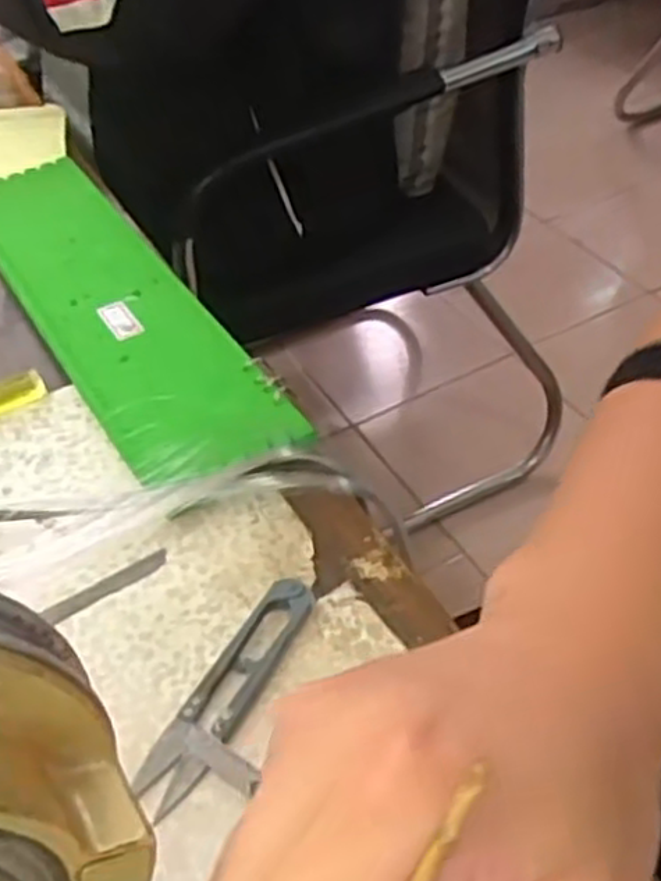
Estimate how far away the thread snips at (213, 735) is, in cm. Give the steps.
Opposite edges: (315, 600), (153, 821)
Physical span ≈ 10.3 cm
Span in the image = √((315 − 153)² + (821 − 600)²) = 274 px
Focal length ≈ 930 px
Depth = focal length × physical span ÷ span in the image = 930 × 10.3 ÷ 274 = 35.0 cm
